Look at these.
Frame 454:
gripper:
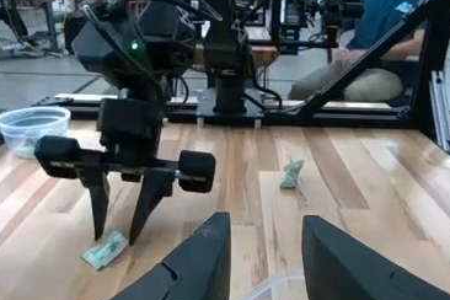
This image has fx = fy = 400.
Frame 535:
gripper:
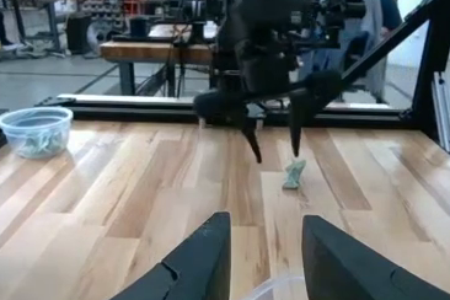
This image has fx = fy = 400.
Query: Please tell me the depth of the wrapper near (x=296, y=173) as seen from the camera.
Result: 0.551 meters
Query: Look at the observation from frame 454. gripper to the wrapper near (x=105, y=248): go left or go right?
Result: left
